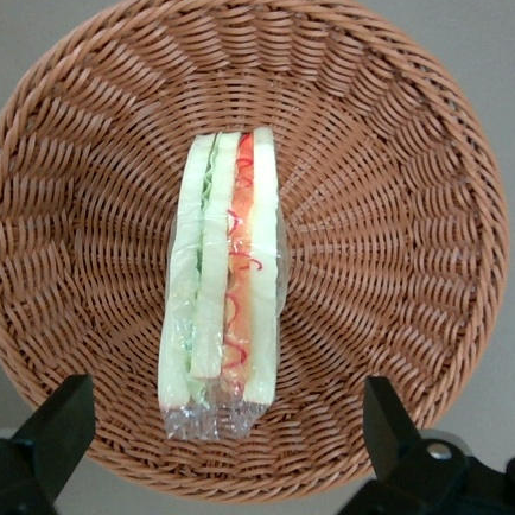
Relative to the gripper, how far over to the left or right is the basket at (418, 183)?
Answer:
right by 10.5 centimetres
Relative to the gripper, how far over to the left or right is the sandwich at (222, 267)?
Answer:
left by 0.8 centimetres
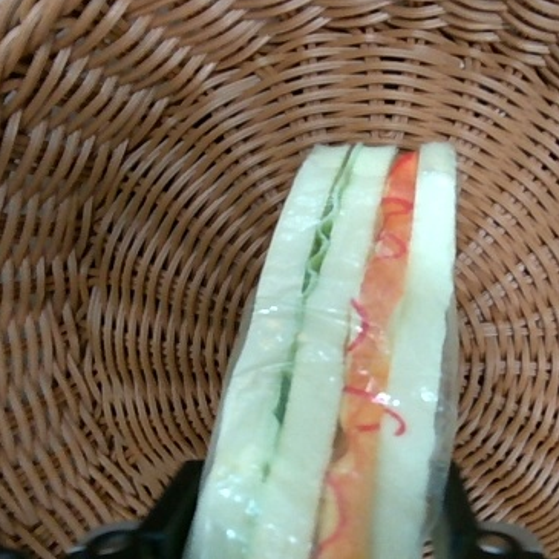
Relative to the gripper, how far over to the left or right is the sandwich at (342, 428)?
Answer:
right by 0.6 centimetres
